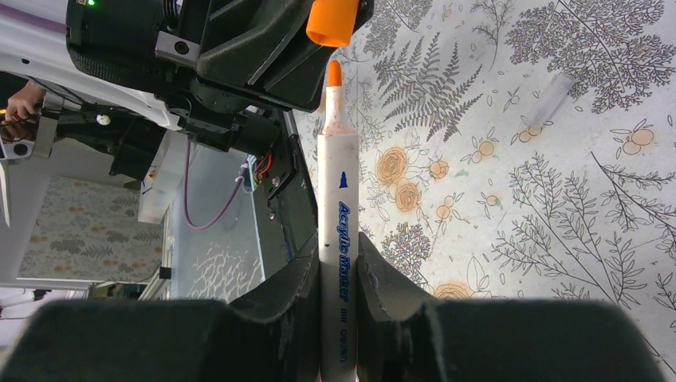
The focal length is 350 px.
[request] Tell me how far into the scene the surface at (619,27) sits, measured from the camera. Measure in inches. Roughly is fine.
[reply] 9 inches.
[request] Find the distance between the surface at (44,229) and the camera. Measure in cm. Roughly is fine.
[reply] 193 centimeters from the camera.
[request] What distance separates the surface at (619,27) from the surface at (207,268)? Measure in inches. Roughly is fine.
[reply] Looks like 25 inches.
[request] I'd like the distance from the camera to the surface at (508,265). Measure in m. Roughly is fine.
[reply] It's 0.24 meters away.
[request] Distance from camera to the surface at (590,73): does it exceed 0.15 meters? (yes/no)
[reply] yes
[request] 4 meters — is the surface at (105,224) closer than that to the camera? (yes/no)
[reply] yes
